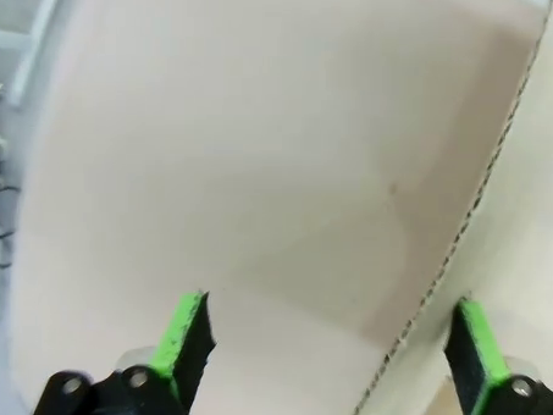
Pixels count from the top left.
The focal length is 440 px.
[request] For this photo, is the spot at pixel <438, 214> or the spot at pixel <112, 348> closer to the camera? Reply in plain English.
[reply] The spot at pixel <438, 214> is the nearer one.
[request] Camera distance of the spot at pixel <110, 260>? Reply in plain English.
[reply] 383 mm, roughly.
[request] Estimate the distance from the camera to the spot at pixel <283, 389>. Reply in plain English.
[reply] Somewhere near 363 mm.
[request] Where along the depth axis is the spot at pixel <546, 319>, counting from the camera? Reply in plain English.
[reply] Its depth is about 293 mm.
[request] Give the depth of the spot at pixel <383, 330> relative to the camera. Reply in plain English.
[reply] Around 331 mm.
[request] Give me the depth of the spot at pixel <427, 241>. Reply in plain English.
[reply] It's 309 mm away.
